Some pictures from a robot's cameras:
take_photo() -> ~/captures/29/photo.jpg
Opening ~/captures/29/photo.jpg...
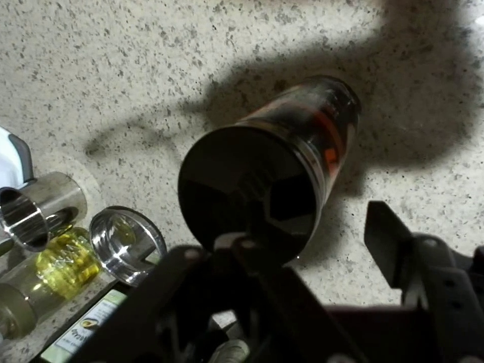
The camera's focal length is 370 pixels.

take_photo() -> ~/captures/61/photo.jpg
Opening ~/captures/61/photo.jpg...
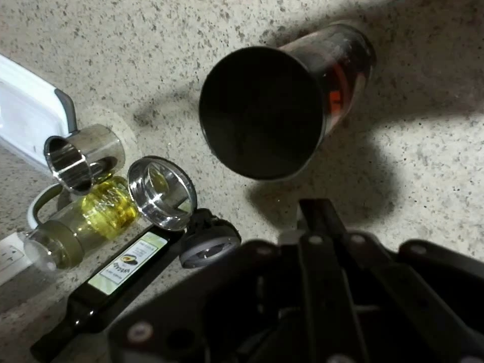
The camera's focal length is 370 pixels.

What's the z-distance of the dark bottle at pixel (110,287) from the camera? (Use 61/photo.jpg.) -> approx. 20.7 in
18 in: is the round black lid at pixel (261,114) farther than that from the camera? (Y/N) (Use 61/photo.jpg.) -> N
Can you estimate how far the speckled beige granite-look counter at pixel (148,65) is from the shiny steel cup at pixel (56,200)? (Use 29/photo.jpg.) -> approx. 10.0 in
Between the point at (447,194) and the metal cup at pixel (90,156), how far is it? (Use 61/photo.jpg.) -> approx. 19.9 in
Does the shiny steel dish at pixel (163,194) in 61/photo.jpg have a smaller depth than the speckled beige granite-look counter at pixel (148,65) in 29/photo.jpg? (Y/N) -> N
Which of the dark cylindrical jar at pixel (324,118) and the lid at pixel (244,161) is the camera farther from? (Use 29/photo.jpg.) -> the dark cylindrical jar
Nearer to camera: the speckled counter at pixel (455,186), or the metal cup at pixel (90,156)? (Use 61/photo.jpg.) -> the speckled counter
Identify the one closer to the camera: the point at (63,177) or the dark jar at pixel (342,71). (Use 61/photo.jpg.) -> the dark jar at pixel (342,71)
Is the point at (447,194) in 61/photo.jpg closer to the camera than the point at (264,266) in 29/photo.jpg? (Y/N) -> N
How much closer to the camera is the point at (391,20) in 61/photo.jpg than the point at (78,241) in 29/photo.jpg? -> 9.3 in
